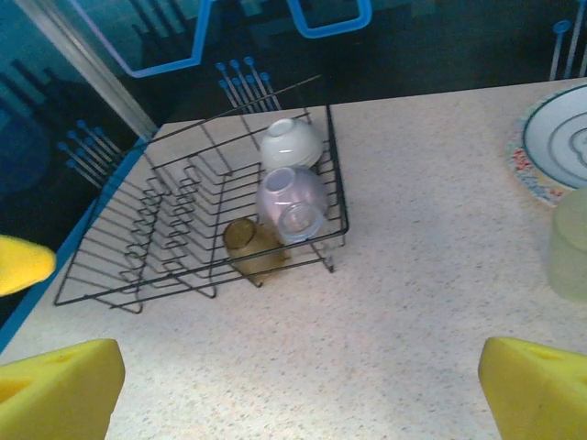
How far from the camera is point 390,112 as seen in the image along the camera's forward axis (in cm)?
66.1

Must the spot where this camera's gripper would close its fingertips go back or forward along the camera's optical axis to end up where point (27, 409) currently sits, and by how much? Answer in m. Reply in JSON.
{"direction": "back", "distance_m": 0.030}

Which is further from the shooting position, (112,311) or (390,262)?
(112,311)

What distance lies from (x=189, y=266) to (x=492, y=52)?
1.978ft

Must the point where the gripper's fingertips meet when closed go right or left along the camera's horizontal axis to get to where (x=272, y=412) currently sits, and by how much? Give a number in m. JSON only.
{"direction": "left", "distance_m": 0.028}

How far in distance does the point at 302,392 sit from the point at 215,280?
0.23m

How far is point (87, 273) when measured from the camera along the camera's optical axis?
2.352 ft

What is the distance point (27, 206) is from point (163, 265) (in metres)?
0.38

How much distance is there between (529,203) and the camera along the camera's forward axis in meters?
0.46

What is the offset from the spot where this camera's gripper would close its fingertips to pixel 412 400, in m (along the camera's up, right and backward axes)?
(-0.153, 0.124, -0.286)

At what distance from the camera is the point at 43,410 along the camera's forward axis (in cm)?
6.6

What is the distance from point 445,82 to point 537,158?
23.1cm

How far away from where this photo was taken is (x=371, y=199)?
1.829ft

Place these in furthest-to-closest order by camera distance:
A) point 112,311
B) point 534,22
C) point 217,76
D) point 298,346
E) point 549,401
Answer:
point 217,76 > point 112,311 > point 534,22 > point 298,346 > point 549,401

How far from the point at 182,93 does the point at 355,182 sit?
51.8 centimetres

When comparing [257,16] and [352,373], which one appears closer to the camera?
[352,373]

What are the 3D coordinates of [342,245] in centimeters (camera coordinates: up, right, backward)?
(-3.1, 6.9, -52.4)

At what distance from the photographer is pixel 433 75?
62.0 cm

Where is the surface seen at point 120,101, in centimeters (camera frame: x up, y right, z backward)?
(31.7, -45.1, -92.2)

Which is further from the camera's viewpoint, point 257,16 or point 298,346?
point 257,16

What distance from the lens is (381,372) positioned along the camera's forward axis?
0.41 meters

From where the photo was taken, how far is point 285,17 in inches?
24.49

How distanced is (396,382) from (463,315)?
0.355ft

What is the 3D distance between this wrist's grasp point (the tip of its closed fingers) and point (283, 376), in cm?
38.6

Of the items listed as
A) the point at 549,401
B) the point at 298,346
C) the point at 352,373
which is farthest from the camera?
the point at 298,346

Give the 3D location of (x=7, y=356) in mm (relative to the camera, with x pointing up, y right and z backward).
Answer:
(-247, -534, -661)

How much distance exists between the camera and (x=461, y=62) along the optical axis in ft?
1.93
